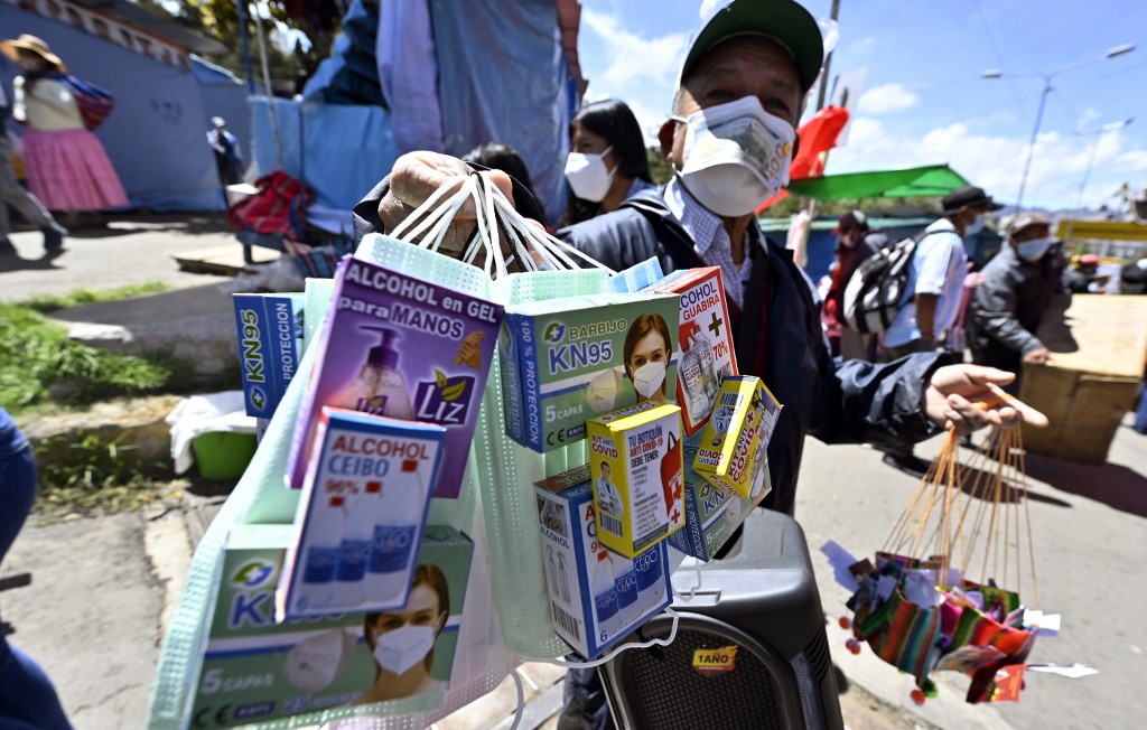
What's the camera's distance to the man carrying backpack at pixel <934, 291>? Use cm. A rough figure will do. 335cm.
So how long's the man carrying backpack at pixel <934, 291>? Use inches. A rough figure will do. 65in.
